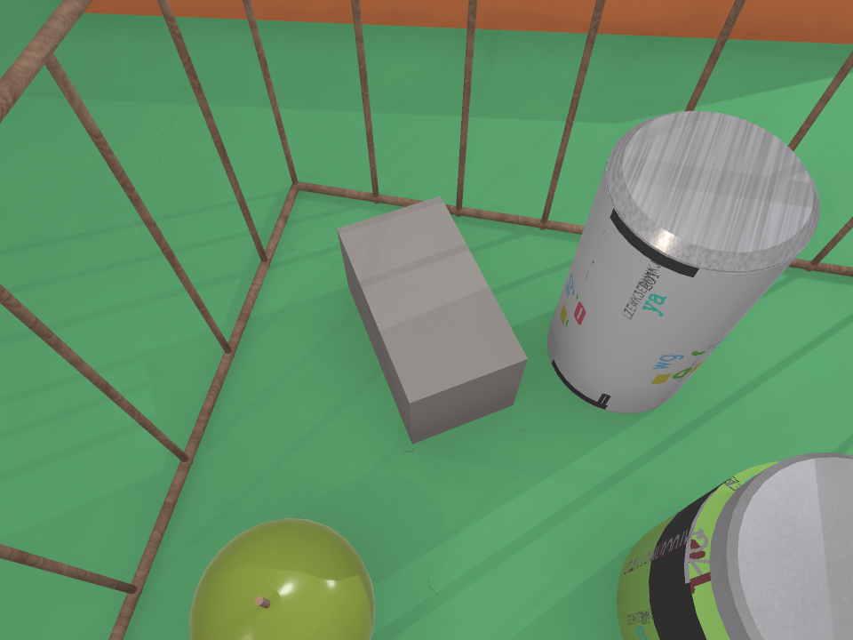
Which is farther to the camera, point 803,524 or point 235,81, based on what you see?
point 235,81

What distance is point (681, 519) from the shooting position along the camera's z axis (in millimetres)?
200

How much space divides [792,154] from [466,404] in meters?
0.148

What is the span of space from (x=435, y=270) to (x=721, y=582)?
155mm

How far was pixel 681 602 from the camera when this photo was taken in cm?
17.9

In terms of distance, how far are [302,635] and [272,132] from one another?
0.925 feet

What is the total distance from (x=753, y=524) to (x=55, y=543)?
0.259m

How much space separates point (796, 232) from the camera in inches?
7.25

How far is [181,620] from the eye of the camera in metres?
0.244

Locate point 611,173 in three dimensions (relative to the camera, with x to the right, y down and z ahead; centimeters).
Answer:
(5.9, -4.7, 19.9)

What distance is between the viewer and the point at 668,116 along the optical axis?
208 millimetres

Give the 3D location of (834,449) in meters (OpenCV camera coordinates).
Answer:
(0.181, 0.057, 0.277)

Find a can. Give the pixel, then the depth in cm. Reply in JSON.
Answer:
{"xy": [676, 254], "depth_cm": 18.4}

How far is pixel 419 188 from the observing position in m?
0.352

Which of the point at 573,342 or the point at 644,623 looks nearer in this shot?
the point at 644,623

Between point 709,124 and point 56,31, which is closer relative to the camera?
point 56,31

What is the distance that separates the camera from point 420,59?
1.333 feet

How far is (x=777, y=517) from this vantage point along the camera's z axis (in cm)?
16.2
